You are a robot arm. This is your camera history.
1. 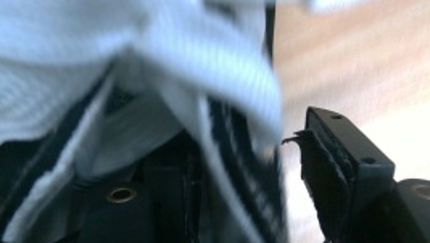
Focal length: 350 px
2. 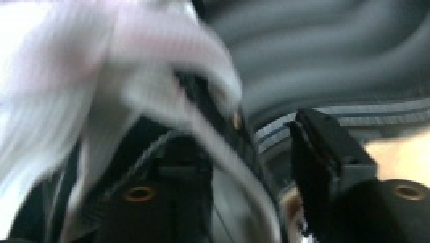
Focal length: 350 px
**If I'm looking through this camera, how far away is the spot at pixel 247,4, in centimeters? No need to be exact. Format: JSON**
{"value_cm": 17}

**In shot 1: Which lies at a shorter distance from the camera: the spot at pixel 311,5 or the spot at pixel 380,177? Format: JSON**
{"value": "spot at pixel 380,177"}

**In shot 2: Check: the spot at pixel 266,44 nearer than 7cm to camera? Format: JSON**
{"value": false}

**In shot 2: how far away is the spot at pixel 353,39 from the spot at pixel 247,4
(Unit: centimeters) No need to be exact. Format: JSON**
{"value_cm": 6}

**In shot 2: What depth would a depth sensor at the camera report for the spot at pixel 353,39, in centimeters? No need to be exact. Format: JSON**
{"value_cm": 18}

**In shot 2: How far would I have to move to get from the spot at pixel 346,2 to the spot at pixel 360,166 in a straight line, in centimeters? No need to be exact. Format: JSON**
{"value_cm": 12}

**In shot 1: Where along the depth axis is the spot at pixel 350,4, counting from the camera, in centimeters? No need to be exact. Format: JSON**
{"value_cm": 14}

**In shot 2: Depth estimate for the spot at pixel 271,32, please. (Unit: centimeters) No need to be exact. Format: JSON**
{"value_cm": 18}

